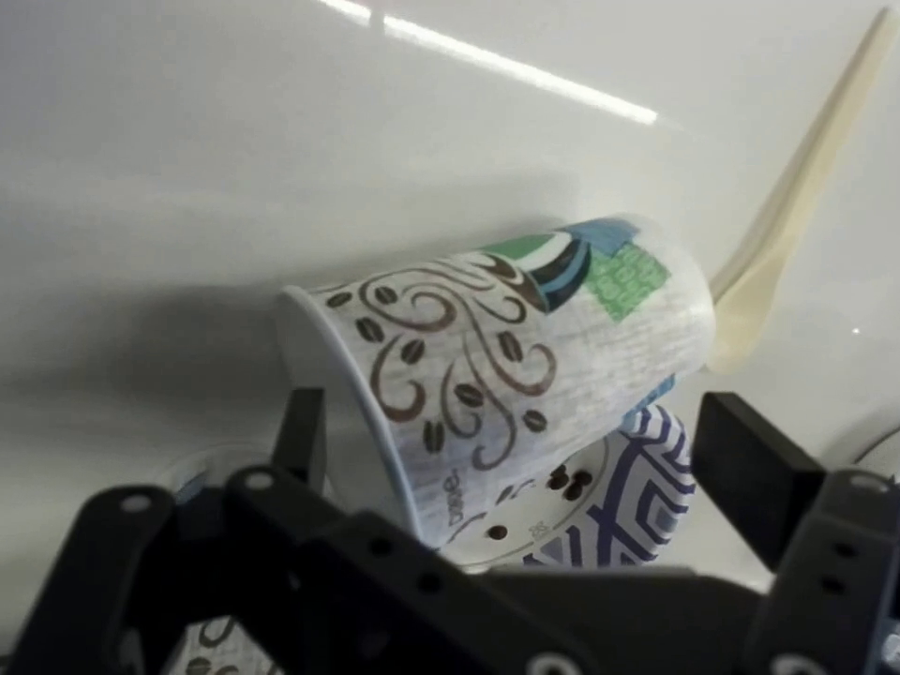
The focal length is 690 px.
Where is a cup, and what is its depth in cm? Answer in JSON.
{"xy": [486, 354], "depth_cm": 16.9}
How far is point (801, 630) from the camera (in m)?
0.074
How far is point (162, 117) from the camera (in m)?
0.176
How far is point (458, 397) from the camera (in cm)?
16.3
